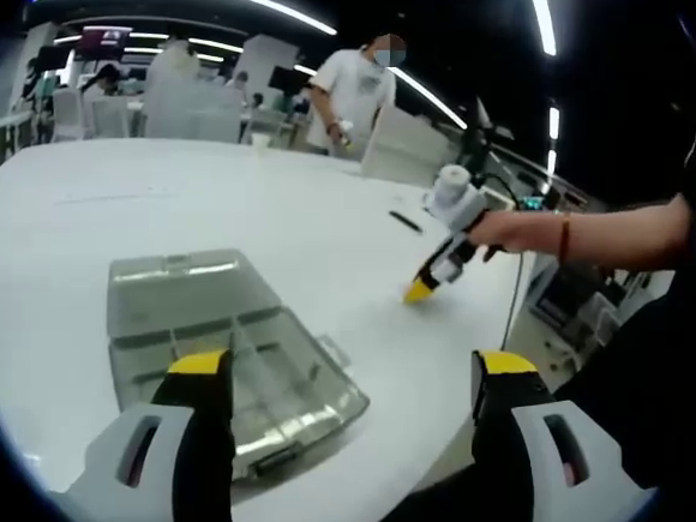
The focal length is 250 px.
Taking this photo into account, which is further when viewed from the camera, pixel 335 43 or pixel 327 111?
pixel 335 43

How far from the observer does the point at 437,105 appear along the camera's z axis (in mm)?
4107

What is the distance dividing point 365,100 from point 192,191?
1299mm

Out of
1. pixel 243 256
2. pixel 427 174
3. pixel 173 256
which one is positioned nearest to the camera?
pixel 173 256

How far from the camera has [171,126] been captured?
2.607 ft

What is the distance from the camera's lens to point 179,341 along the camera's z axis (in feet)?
0.525

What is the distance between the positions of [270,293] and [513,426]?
0.235 metres

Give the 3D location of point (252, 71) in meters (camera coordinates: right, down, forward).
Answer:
(-1.818, -3.528, 3.573)

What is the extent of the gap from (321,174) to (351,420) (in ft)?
2.883

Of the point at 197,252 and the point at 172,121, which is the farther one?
the point at 172,121

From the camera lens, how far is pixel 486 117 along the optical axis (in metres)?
1.569

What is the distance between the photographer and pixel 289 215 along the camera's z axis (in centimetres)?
50.4

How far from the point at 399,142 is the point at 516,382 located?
1.245m

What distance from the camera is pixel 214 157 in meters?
0.702

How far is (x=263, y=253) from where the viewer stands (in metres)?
0.362

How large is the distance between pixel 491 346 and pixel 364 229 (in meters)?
0.361

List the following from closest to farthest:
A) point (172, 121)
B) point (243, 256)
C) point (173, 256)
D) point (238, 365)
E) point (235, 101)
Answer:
point (238, 365) → point (173, 256) → point (243, 256) → point (172, 121) → point (235, 101)

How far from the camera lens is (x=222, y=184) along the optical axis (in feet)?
1.751

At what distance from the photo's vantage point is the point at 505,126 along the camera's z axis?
387.9 centimetres

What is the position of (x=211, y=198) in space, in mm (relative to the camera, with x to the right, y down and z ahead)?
(-274, -122, 450)

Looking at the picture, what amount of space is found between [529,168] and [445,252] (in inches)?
212.49

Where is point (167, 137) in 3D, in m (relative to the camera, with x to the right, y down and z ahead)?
(-0.787, -0.519, 0.802)

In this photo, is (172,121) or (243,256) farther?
(172,121)
